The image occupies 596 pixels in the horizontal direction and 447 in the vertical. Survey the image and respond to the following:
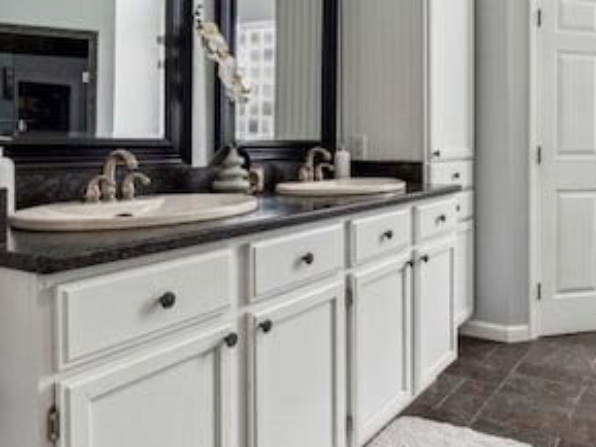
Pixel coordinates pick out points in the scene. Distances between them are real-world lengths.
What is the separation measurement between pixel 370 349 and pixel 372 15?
1.65 m

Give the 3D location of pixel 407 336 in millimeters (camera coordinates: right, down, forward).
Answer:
(443, 441, 2318)

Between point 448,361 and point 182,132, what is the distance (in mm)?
1601

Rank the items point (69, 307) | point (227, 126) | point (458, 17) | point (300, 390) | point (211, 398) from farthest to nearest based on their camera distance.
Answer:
1. point (458, 17)
2. point (227, 126)
3. point (300, 390)
4. point (211, 398)
5. point (69, 307)

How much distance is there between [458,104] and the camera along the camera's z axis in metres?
3.00

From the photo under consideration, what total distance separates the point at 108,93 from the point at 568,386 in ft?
7.39

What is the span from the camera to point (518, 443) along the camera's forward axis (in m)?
2.12

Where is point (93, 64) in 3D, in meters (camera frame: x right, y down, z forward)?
(-0.61, -0.50, 1.88)

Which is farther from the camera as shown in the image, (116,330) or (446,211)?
(446,211)

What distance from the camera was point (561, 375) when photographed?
270 centimetres

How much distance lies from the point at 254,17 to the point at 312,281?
4.11ft

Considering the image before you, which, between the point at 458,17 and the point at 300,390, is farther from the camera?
the point at 458,17

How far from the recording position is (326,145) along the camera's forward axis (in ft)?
9.60

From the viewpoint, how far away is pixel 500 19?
306 cm

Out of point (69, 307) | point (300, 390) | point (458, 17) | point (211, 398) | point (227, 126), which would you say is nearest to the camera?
point (69, 307)

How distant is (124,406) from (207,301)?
0.89ft

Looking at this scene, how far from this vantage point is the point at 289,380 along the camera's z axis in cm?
171

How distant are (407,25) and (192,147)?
1.22 meters

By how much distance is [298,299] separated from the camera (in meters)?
1.72

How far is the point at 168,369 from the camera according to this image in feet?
4.48

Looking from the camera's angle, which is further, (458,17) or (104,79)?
(458,17)

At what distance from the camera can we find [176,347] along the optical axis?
1373 mm

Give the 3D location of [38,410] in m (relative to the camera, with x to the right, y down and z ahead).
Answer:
(-0.44, 0.32, 1.17)
